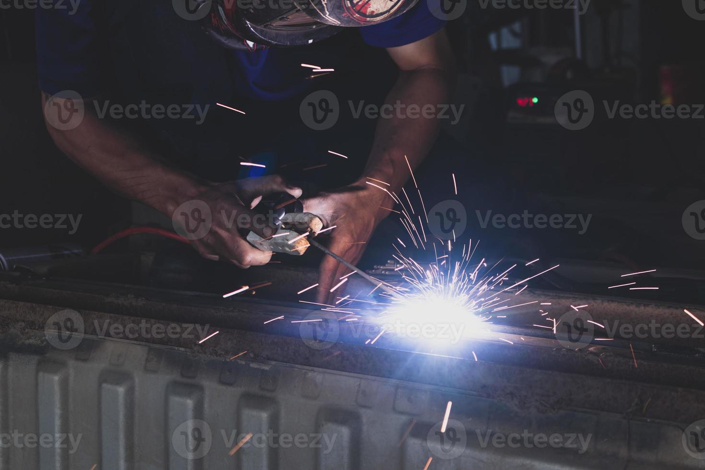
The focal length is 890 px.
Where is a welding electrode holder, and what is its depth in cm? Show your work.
Location: (286, 225)
Edge pixels: (255, 206), (310, 245)
Span in the image = sqrt((310 - 255)^2 + (245 - 206)^2) = 67 px
Actual span ≈ 9.4 cm
Depth = focal length * actual span / span in the image = 890 * 9.4 / 67 = 124.9 cm
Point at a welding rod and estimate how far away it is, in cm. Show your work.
Location: (355, 269)
Edge pixels: (308, 239), (401, 298)
Span in the image = sqrt((401 - 308)^2 + (298 - 239)^2) = 110 px
Actual span ≈ 16.9 cm
Depth = focal length * actual span / span in the image = 890 * 16.9 / 110 = 136.7 cm
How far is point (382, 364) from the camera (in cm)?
111.9
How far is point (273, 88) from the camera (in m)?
1.740
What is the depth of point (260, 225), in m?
1.264
